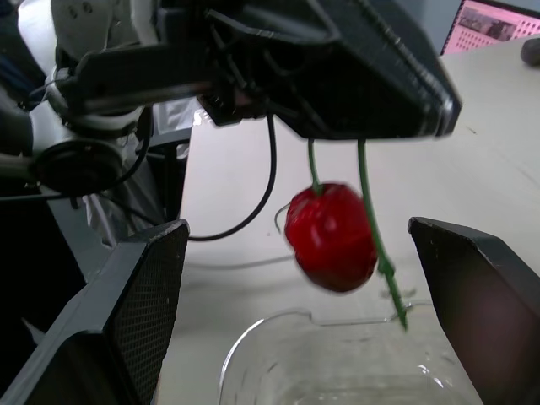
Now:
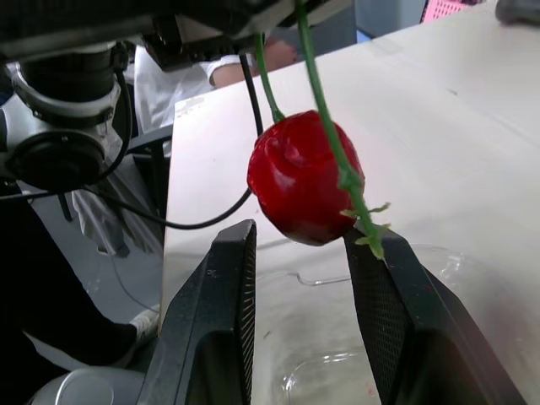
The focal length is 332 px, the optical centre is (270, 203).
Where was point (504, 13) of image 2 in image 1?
[529, 55]
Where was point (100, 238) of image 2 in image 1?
[105, 230]
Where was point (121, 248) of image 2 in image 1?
hidden
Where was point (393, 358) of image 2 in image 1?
on the gripper
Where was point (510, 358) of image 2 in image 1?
out of view
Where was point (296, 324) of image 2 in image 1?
[300, 356]
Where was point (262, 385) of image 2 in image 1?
out of view
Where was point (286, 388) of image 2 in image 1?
out of view
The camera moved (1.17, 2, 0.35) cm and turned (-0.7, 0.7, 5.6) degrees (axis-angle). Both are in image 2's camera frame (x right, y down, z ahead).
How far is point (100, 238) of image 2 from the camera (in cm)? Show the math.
Match in image 1: (105, 230)
Lens distortion: small
With the camera's turn undone = (105, 230) rotated by (0.7, -0.7, -5.6) degrees = (103, 242)
Shift in y = 242 − 238 = 4 px, too small to triangulate
Estimated depth ≈ 115.0 cm
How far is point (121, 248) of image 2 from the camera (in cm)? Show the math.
Match in image 1: hidden, so can't triangulate
Estimated depth ≈ 120.4 cm
